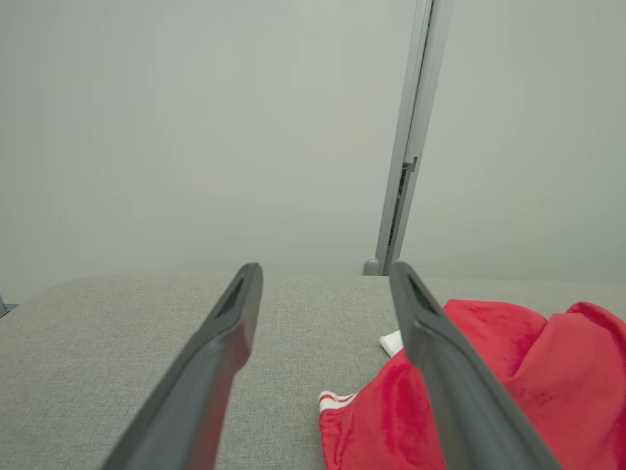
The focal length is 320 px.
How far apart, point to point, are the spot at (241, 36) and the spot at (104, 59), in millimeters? 258 mm or so.
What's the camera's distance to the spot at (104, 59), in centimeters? Somewhere near 61.5 cm.
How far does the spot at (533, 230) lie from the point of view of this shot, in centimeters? The camera is 78.5 cm from the spot at (533, 230).
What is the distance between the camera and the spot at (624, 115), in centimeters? 68.3 cm from the camera.
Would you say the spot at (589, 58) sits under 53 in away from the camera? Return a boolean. true
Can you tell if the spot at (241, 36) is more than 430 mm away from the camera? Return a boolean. true
